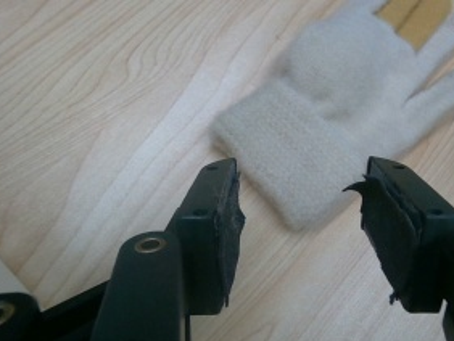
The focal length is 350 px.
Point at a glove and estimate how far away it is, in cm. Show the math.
Pixel: (343, 108)
Opposite edges: (301, 36), (400, 153)
Size in pixels = √((400 − 301)² + (153 − 36)²) = 153 px
Physical size ≈ 8.5 cm
Distance = focal length × physical size ÷ size in pixels = 350 × 8.5 ÷ 153 = 19.4 cm
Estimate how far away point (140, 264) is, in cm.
6.9
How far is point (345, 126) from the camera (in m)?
0.193
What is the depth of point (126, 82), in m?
0.198
